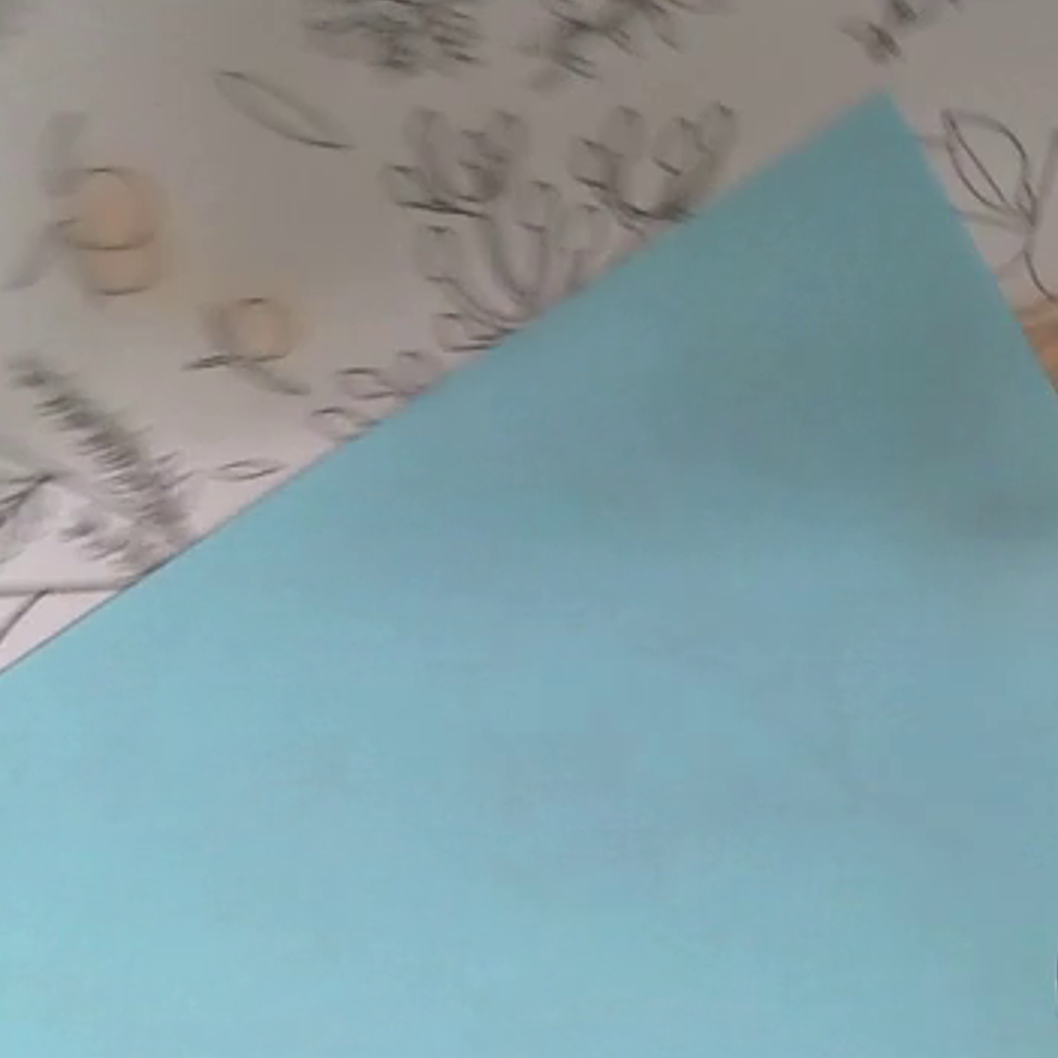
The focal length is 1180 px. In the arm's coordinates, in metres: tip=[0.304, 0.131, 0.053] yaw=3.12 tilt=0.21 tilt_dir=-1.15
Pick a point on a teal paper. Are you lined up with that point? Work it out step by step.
Teal paper: at (589, 809)
Going straight down, the gripper lands at: (544, 701)
Gap right in the picture ≈ 0.005 m
Gap up in the picture ≈ -0.014 m
Picture right, in the arm's axes = (cos(yaw), sin(yaw)) = (cos(3.12), sin(3.12)) = (-1.000, 0.022)
Picture up, in the arm's axes = (-sin(yaw), cos(yaw)) = (-0.022, -1.000)
Move = gap right × picture right + gap up × picture up = 0.005 × (-1.000, 0.022) + (-0.014) × (-0.022, -1.000) = (-0.005, 0.014) m
Target = tip + move = (0.304, 0.131) + (-0.005, 0.014) = (0.299, 0.145) m
Distance to move = √((-0.005)² + 0.014²) = 0.015 m
Lined up (within 0.02 m)? 0.015 < 0.02, so yes
